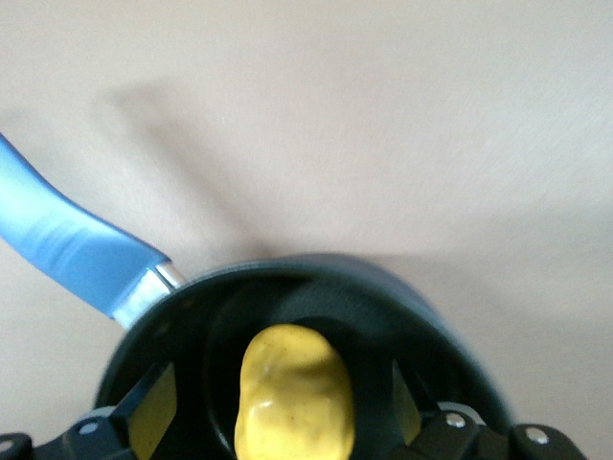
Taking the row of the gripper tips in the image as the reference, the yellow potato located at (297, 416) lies below it.
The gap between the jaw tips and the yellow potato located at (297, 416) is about 2 centimeters.
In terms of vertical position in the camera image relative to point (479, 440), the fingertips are further up.
